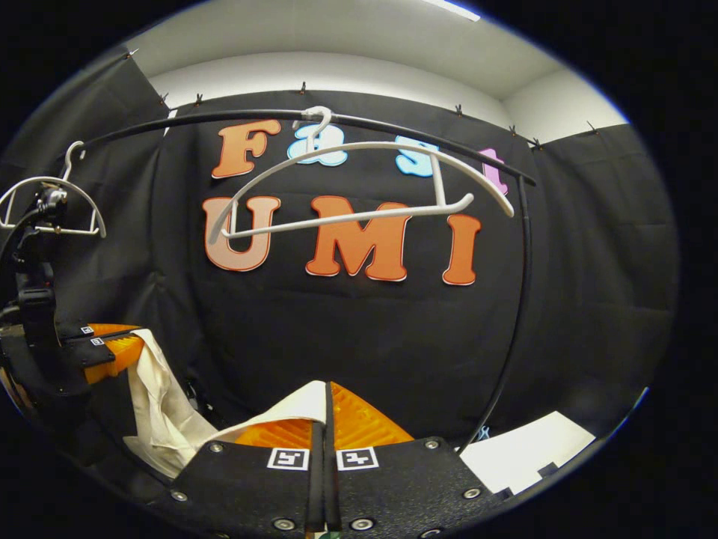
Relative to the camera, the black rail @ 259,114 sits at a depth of 25.9 cm.
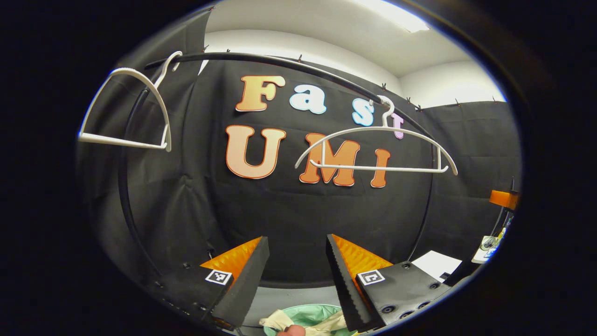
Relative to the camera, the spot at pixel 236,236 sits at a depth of 81.6 cm.
